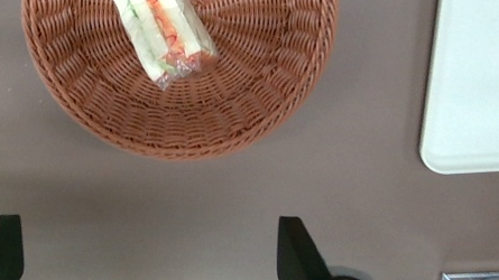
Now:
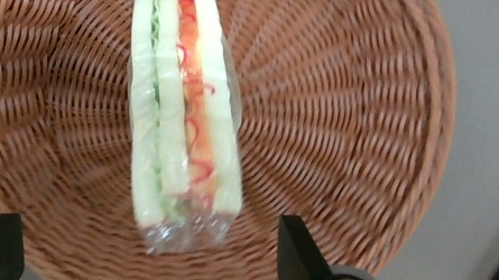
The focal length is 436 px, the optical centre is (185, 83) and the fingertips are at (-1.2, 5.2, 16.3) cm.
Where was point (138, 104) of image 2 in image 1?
[127, 23]
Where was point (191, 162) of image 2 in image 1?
[166, 37]
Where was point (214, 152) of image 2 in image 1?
[174, 26]
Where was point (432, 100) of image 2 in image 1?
out of view
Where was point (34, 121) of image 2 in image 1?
[85, 70]
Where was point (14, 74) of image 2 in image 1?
[59, 47]
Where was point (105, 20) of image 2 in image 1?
out of view
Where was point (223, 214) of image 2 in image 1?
[193, 54]
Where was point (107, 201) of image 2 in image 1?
[152, 97]
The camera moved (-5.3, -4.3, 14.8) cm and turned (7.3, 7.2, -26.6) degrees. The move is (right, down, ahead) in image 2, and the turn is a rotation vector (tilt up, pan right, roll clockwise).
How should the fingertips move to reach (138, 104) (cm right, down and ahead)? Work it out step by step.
Match in image 1: (127, 23)
Lens distortion: small
With the camera's turn undone = (127, 23) rotated by (-7.3, -7.2, 26.6) degrees = (94, 44)
Parallax in y = 44 - 104 = -60 px
Pixels from centre = 44 - 83 = -39 px
Depth = (focal length × move down - pixels from centre × move ahead) / parallax = (436 × (-4.3) - (-39) × 14.8) / (-60) = (-1874.8 - (-577.2)) / (-60) = -1297.6 / (-60) = 21.6 cm
Right of the camera = (x - centre x) × depth / focal length = (138 - 185) × 21.6 / 436 = -2.3 cm
Down from the camera = (y - centre y) × depth / focal length = (104 - 83) × 21.6 / 436 = 1.0 cm
Offset = (right, down, depth) - fingertips = (-2.3, 1.0, 21.6) - (-1.2, 5.2, 16.3) = (-1.1, -4.2, 5.3) cm
Is that point where the fingertips would close? no
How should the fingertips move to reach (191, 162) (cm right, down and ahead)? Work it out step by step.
Match in image 1: (166, 37)
Lens distortion: small
With the camera's turn undone = (166, 37) rotated by (-7.3, -7.2, 26.6) degrees = (123, 74)
Parallax in y = 74 - 162 = -88 px
Pixels from centre = 74 - 83 = -9 px
Depth = (focal length × move down - pixels from centre × move ahead) / parallax = (436 × (-4.3) - (-9) × 14.8) / (-88) = (-1874.8 - (-133.2)) / (-88) = -1741.6 / (-88) = 19.8 cm
Right of the camera = (x - centre x) × depth / focal length = (191 - 185) × 19.8 / 436 = 0.3 cm
Down from the camera = (y - centre y) × depth / focal length = (162 - 83) × 19.8 / 436 = 3.6 cm
Offset = (right, down, depth) - fingertips = (0.3, 3.6, 19.8) - (-1.2, 5.2, 16.3) = (1.5, -1.6, 3.5) cm
Is that point where the fingertips would close? no
